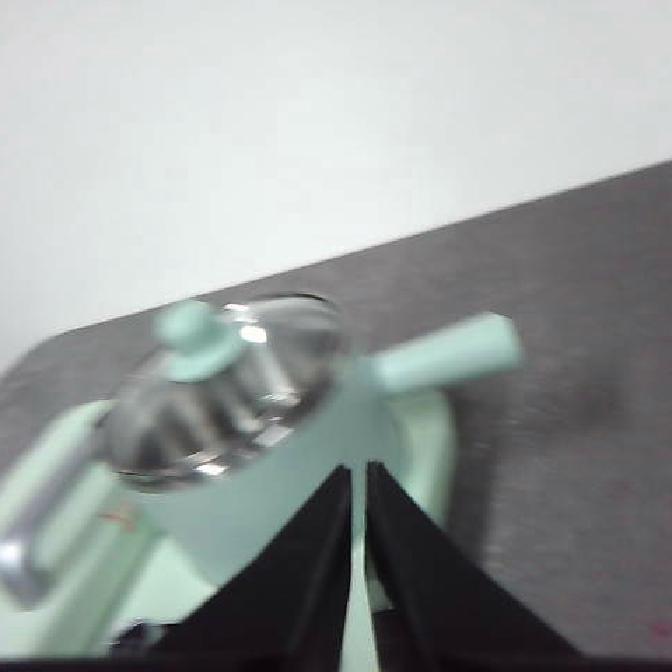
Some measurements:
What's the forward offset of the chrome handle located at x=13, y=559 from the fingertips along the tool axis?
0.171 metres
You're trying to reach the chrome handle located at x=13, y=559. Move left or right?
left
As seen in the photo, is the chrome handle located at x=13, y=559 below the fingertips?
yes
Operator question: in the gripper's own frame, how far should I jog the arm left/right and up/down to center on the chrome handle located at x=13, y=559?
left by 0.185 metres / down by 0.165 metres
